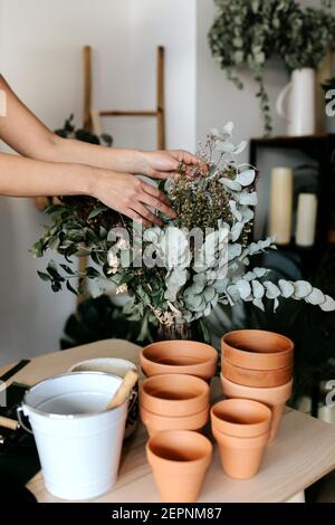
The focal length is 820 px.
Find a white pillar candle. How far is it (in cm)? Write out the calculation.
Location: (280, 204)
Endpoints: (280, 244), (281, 168)
Size in the image = sqrt((281 - 280)^2 + (244 - 168)^2) = 76 px
Physical size: about 23.7 cm
Distance = focal length * physical size / size in the image = 820 * 23.7 / 76 = 255.7 cm
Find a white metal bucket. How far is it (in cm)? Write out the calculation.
Location: (77, 432)
Endpoints: (70, 373), (84, 498)
Size in the image = sqrt((84 - 70)^2 + (498 - 373)^2) = 126 px
Physical size: about 17.2 cm
Distance = focal length * physical size / size in the image = 820 * 17.2 / 126 = 111.9 cm
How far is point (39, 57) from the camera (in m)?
2.47
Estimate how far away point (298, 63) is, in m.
2.50
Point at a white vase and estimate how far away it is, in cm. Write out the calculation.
Location: (298, 103)
Endpoints: (297, 134), (300, 69)
Size in the image = sqrt((300 - 297)^2 + (134 - 69)^2) = 65 px
Physical size: about 20.1 cm
Distance = focal length * physical size / size in the image = 820 * 20.1 / 65 = 253.6 cm
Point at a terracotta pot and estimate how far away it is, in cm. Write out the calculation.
Location: (179, 359)
Endpoints: (140, 356), (217, 360)
Size in the image = sqrt((217 - 140)^2 + (360 - 356)^2) = 77 px
Physical size: about 12.3 cm
Distance = focal length * physical size / size in the image = 820 * 12.3 / 77 = 131.0 cm
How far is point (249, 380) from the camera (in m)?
1.23
